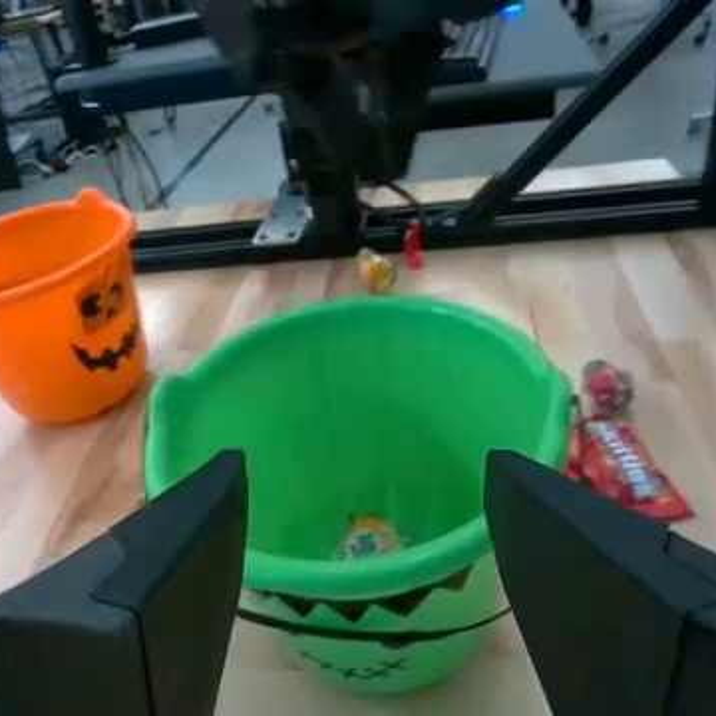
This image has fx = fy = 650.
Q: Robot, how far forward along the tool axis is the bucket seen at [364, 394] from your fingertips?
A: 22.0 cm.
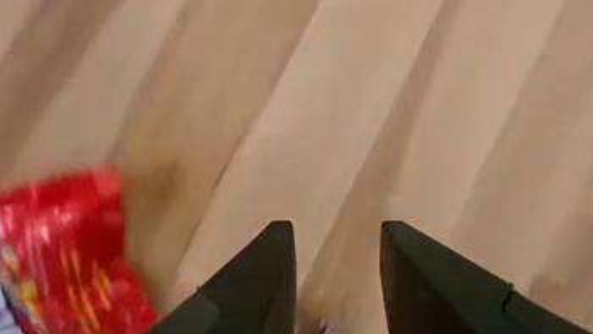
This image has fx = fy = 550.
Q: Robot, how far forward along the tool axis is the crinkly red packet seen at [11, 261] from your fingertips?
A: 5.7 cm.
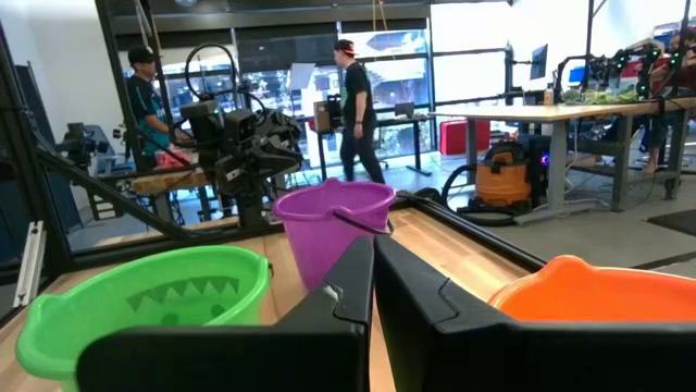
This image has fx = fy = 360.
Q: Robot, how far forward along the tool axis is the green basket seen at [194, 286] from your fingertips?
A: 19.5 cm.
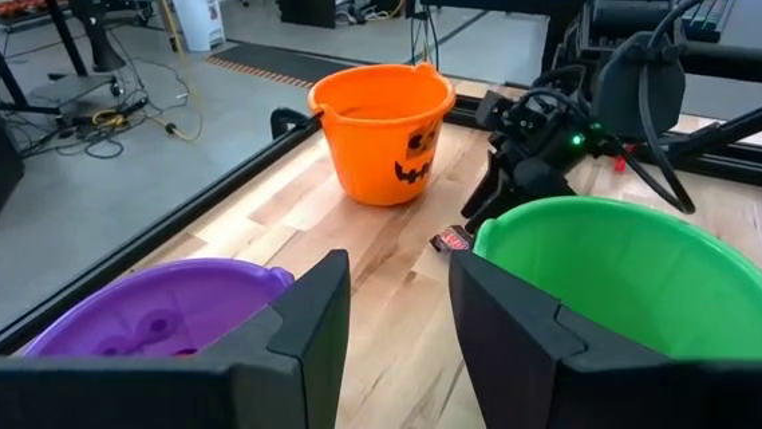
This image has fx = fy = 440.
Q: Robot, how far forward along the tool axis is the green basket seen at [635, 268] from your fingertips?
A: 18.1 cm.
